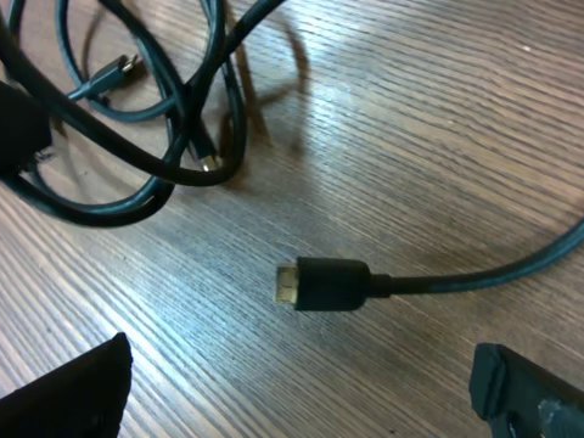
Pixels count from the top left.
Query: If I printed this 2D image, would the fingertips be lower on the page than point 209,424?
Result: no
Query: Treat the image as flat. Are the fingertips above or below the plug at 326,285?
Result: below
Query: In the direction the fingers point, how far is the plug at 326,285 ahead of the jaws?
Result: 1.0 in
